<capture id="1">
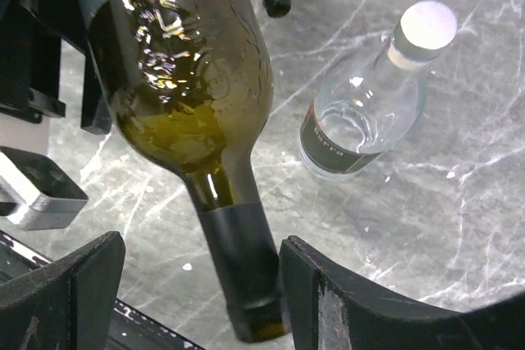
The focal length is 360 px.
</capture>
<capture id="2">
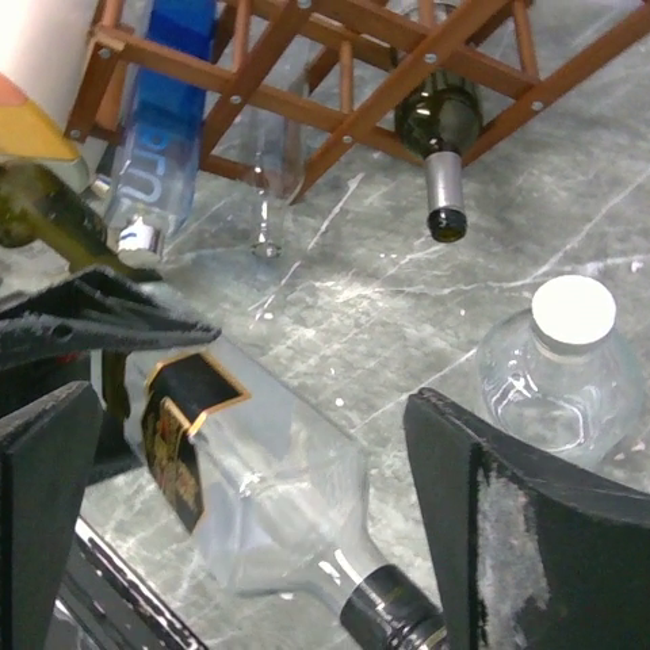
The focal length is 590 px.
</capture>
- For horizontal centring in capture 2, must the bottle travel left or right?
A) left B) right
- A)
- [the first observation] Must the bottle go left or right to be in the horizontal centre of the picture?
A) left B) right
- A)
